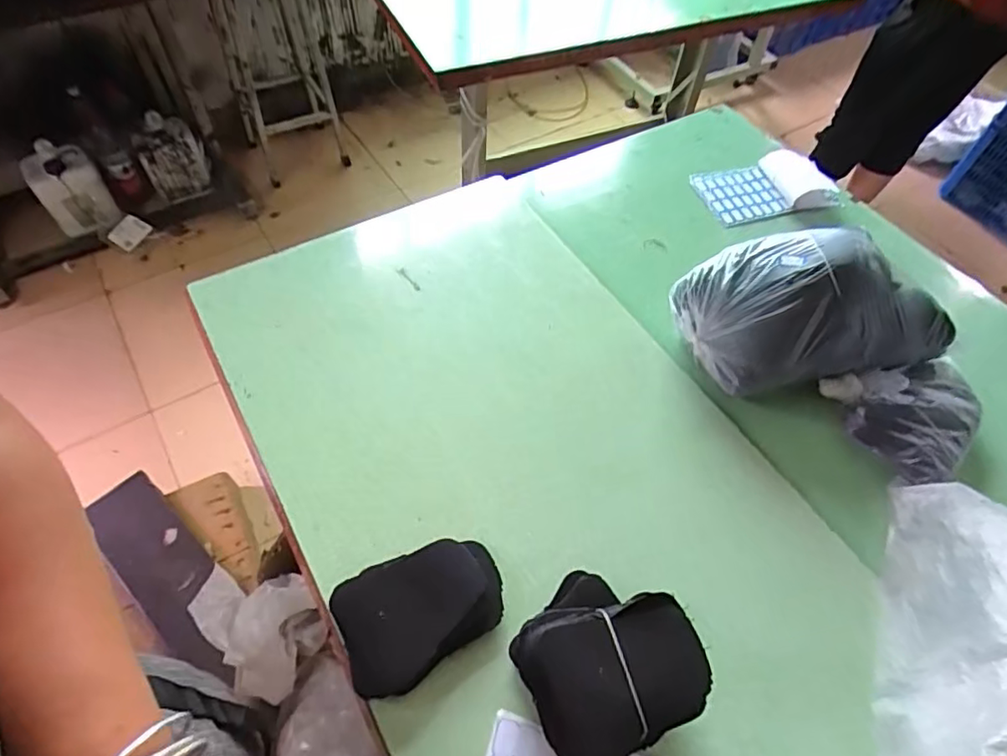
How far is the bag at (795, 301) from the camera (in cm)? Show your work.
Endpoints: (690, 349), (937, 301)
True size ≈ 32.0 cm
Size in pixels = √((937 − 690)² + (349 − 301)²) = 252 px
Focal length ≈ 580 px
Distance from the camera = focal length × true size / size in pixels = 580 × 32.0 / 252 = 73.7 cm
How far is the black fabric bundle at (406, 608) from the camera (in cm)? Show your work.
Endpoints: (344, 647), (502, 586)
True size ≈ 17.0 cm
Size in pixels = √((502 − 344)² + (647 − 586)²) = 169 px
Distance from the camera = focal length × true size / size in pixels = 580 × 17.0 / 169 = 58.3 cm
